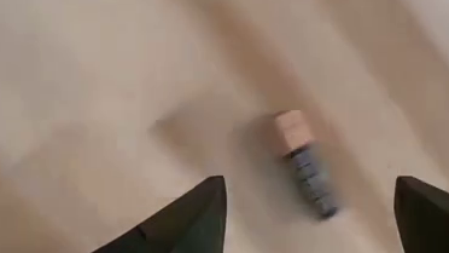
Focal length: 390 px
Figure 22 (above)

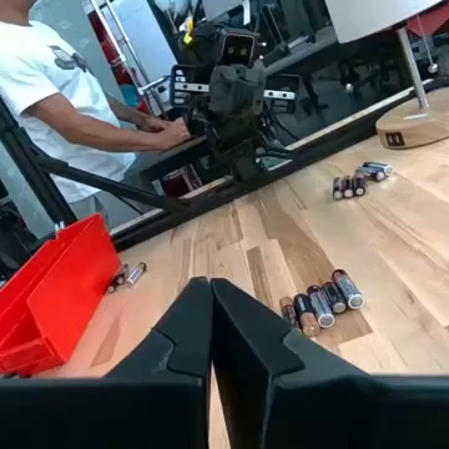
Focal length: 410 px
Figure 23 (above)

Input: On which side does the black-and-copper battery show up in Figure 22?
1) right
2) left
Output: 1
